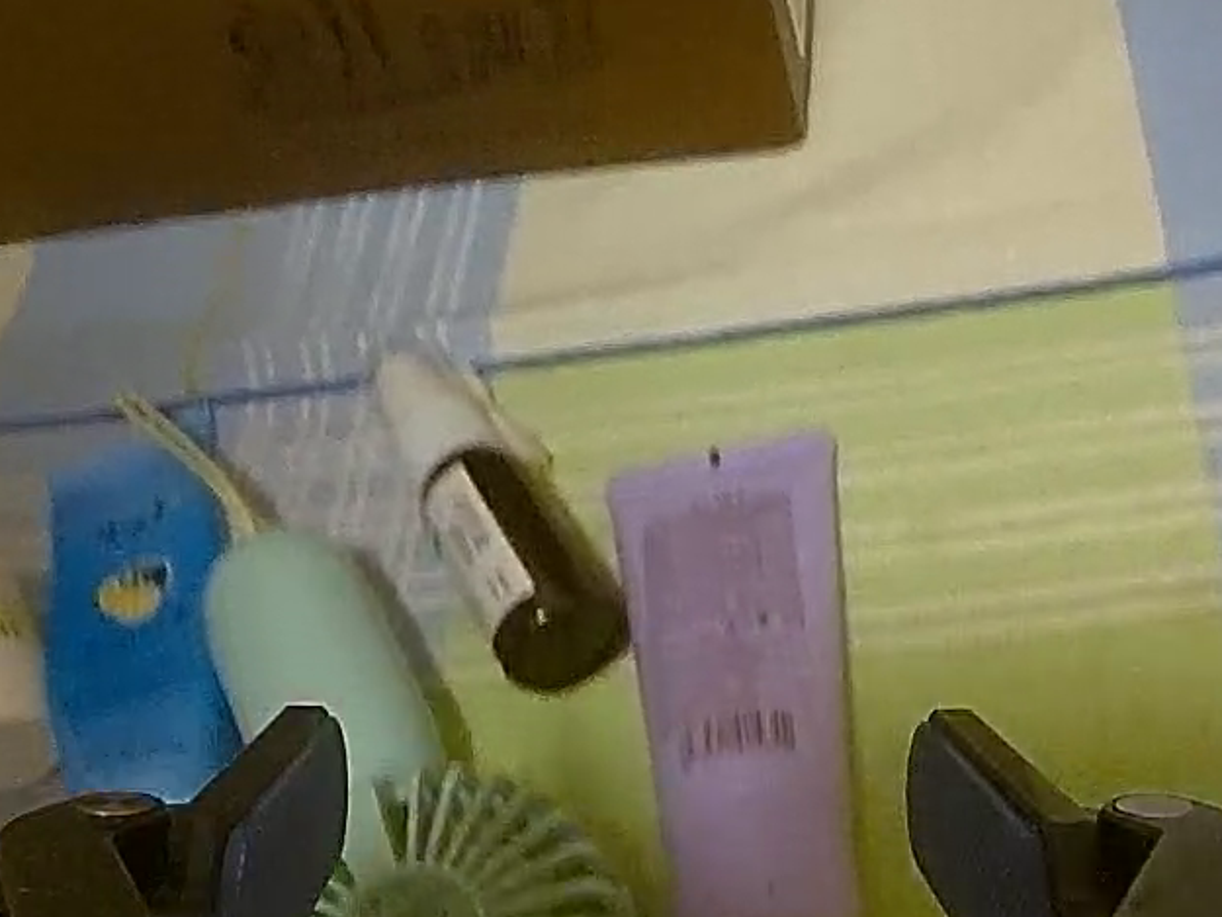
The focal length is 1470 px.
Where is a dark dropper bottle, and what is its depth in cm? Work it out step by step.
Location: (513, 544)
Endpoints: (432, 551), (548, 481)
Size in the image = sqrt((548 - 432)**2 + (551 - 481)**2) = 135 px
Actual size ~ 2.6 cm
Distance from the camera = focal length * actual size / size in the image = 1470 * 2.6 / 135 = 28.3 cm
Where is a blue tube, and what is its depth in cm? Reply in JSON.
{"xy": [131, 622], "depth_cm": 29.6}
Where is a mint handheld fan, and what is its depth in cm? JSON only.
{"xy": [435, 916], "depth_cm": 21.2}
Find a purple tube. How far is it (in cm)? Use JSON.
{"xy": [757, 700], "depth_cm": 23.3}
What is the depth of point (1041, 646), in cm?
24.9
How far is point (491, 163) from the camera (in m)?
0.349
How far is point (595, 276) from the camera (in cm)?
32.9
